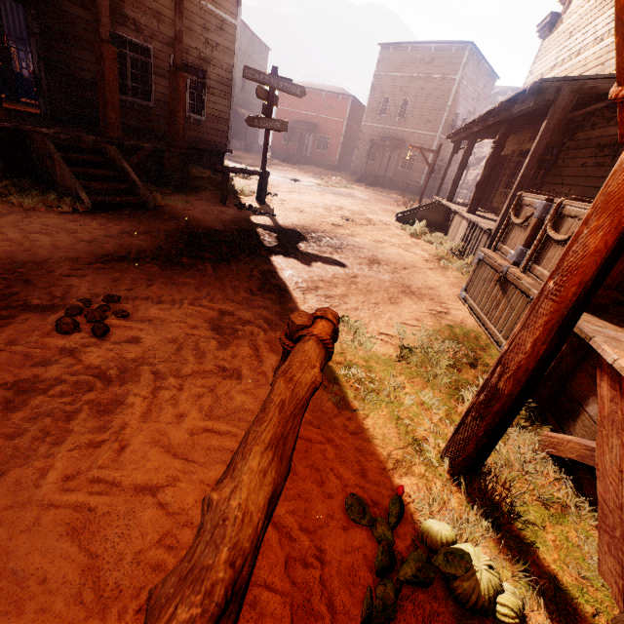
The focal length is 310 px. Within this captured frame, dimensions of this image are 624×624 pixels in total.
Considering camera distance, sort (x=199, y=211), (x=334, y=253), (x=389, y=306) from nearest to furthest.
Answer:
(x=389, y=306)
(x=334, y=253)
(x=199, y=211)

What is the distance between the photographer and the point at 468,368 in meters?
3.32

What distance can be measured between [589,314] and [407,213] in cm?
1128

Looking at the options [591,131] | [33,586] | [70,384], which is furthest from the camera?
[591,131]

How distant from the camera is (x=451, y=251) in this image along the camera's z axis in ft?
27.7

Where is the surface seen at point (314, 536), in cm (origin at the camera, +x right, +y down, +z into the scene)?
(1, 112, 156)

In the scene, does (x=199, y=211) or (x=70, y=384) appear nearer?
(x=70, y=384)

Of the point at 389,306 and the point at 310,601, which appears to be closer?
the point at 310,601

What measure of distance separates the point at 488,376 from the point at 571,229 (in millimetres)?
2568

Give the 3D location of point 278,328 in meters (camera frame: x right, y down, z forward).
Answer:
(-0.35, 0.17, 3.26)

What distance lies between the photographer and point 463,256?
27.0 ft

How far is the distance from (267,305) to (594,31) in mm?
12832

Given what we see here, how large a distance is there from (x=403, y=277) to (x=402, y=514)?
15.3ft

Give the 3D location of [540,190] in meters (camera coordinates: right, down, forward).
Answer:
(6.80, -3.61, 9.27)

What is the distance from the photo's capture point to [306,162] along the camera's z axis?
33.1m

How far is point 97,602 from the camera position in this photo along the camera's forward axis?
47.5 inches

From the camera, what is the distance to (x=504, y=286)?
4.12 metres

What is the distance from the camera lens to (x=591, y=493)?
2.09m

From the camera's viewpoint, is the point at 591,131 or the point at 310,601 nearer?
the point at 310,601

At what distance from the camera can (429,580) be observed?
137cm

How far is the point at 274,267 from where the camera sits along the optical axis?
4746 millimetres

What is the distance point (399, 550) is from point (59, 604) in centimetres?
145

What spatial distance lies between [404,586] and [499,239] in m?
4.76
